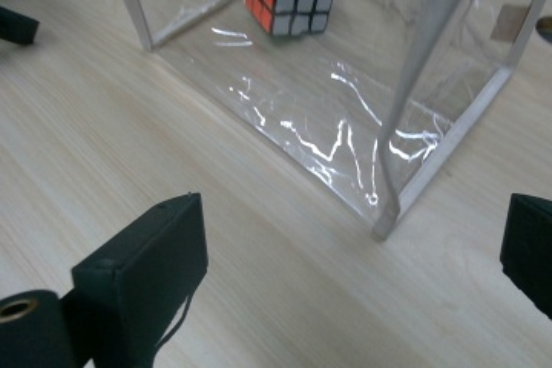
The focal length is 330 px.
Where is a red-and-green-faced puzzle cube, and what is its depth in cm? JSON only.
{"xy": [287, 17], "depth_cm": 26.6}
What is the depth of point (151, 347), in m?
0.07
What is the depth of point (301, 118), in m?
0.25
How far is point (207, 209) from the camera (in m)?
0.21
